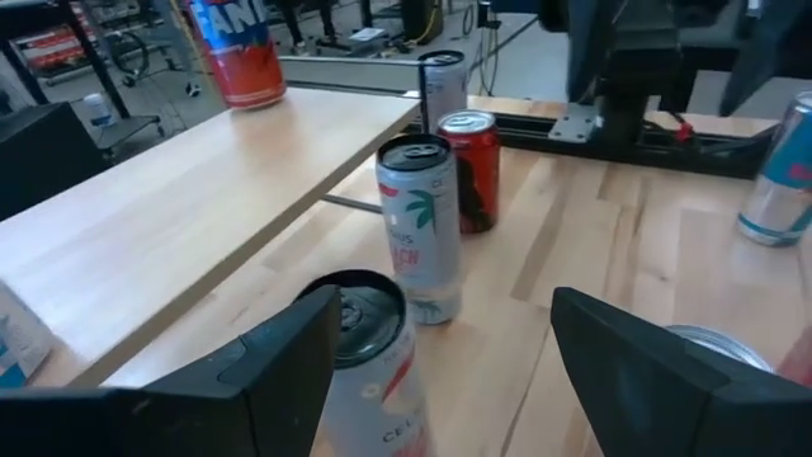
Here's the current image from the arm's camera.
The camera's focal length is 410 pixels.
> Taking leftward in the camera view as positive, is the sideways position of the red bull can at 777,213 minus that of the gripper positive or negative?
negative
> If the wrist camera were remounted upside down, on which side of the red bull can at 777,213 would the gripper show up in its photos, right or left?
right
